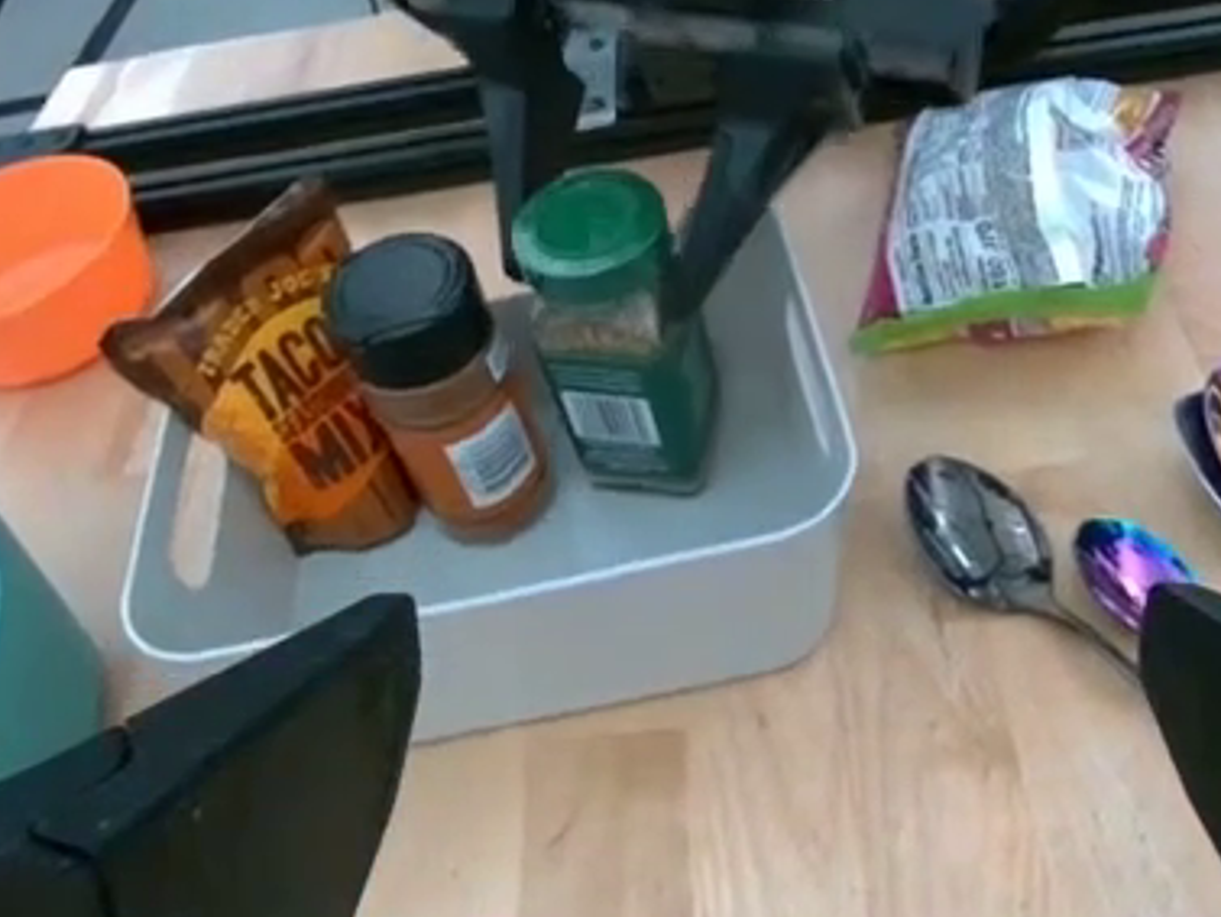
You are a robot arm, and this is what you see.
Q1. If the taco packet seen at column 283, row 367 and the green-lidded spice jar seen at column 607, row 332 traded places, would the green-lidded spice jar seen at column 607, row 332 end up to the left or right of the taco packet seen at column 283, row 367? Format: JSON
A1. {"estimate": "left"}

Q2. If the green-lidded spice jar seen at column 607, row 332 and the taco packet seen at column 283, row 367 traded places, would the taco packet seen at column 283, row 367 end up to the right or left of the green-lidded spice jar seen at column 607, row 332? Format: JSON
A2. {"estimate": "right"}

